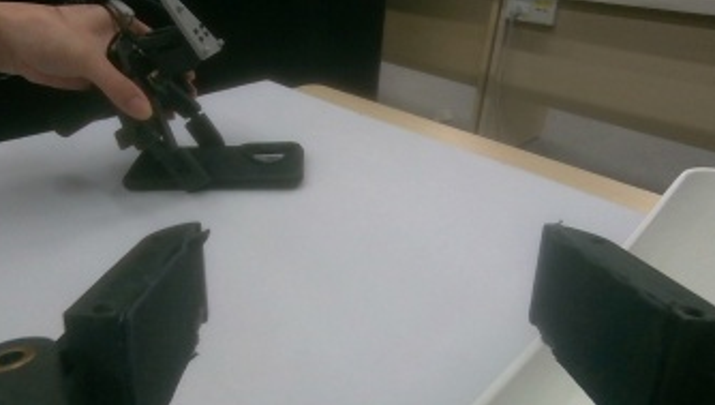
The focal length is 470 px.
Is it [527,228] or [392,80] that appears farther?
[392,80]

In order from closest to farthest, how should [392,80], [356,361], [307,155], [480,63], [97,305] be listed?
[97,305], [356,361], [307,155], [480,63], [392,80]

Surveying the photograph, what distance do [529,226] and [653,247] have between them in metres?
0.148

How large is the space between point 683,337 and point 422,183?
38.6 cm

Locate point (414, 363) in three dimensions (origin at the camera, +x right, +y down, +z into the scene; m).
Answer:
(0.031, 0.089, 0.257)

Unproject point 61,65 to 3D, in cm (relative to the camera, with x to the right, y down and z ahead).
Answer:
(-22.7, -10.5, 34.4)

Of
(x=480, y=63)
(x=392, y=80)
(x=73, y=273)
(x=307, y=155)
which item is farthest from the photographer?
(x=392, y=80)

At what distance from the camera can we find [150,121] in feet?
1.207

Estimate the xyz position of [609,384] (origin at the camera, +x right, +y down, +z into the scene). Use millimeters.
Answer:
(42, 31, 79)

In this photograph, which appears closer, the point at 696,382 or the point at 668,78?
the point at 696,382

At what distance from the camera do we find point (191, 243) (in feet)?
0.281

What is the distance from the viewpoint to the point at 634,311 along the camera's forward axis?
74 millimetres

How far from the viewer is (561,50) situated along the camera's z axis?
62.31 inches

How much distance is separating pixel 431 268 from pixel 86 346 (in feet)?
0.951

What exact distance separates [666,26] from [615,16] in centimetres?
13.8

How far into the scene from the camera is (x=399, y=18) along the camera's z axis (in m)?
1.940

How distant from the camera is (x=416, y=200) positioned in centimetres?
42.0

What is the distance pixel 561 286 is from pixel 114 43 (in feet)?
1.283

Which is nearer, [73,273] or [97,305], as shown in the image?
[97,305]

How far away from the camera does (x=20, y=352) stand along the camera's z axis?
5.7 centimetres

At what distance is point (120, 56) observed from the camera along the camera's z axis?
36.2cm

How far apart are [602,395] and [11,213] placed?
43.5 centimetres

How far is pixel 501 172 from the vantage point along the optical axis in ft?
1.559
